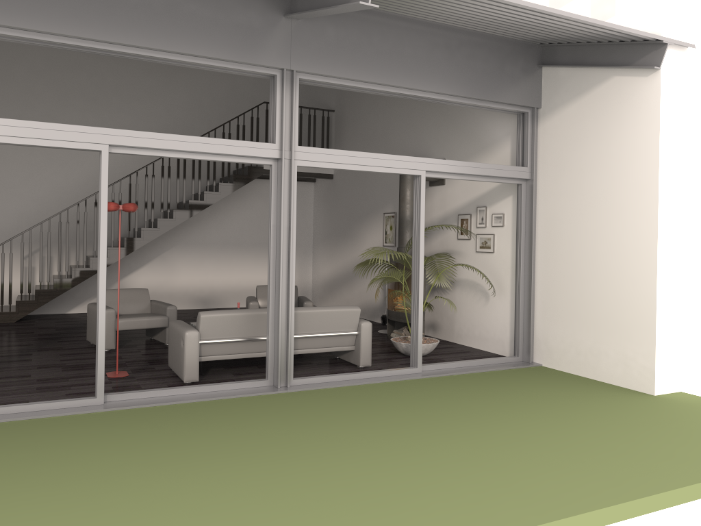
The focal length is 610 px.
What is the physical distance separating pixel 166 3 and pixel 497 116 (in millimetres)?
4465

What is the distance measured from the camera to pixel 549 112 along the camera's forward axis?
7.16m

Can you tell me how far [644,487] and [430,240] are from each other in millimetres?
5880

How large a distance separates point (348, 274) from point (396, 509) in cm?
853

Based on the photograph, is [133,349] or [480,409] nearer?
[480,409]

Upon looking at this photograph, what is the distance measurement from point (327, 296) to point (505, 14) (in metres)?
7.99

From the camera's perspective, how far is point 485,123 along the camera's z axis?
323 inches

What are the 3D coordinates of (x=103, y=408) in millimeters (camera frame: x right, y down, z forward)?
(-2040, 1396, 5014)

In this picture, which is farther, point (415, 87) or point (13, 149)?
point (13, 149)

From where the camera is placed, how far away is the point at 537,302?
7276 mm

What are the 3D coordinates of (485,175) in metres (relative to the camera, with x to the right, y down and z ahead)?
(1.56, -0.74, 6.99)

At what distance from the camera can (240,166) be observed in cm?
1257

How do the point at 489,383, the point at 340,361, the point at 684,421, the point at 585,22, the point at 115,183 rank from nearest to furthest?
1. the point at 684,421
2. the point at 585,22
3. the point at 489,383
4. the point at 340,361
5. the point at 115,183

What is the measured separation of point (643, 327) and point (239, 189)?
8593 millimetres

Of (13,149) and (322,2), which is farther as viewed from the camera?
(13,149)

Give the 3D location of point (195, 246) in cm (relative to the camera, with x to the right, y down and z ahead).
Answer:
(-311, 13, 1216)

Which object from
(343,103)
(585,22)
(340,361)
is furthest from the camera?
(343,103)

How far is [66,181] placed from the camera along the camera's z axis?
11.1 m

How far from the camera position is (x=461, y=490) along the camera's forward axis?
355 centimetres

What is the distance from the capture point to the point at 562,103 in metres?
6.98

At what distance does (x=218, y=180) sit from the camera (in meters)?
12.4

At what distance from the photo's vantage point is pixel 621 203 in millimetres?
6241

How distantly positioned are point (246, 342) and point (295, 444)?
2.14 metres
